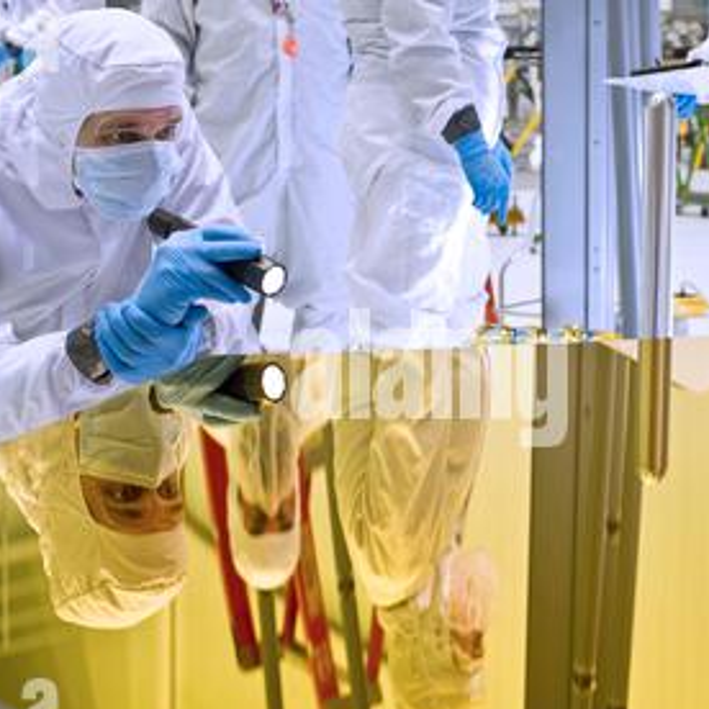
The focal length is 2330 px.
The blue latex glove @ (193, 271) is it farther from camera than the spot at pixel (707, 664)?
Yes
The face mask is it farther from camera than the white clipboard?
No
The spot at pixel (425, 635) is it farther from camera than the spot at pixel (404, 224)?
No
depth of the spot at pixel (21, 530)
It's about 2.00 m away.
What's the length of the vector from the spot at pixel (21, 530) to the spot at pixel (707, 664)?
Around 0.60 m.
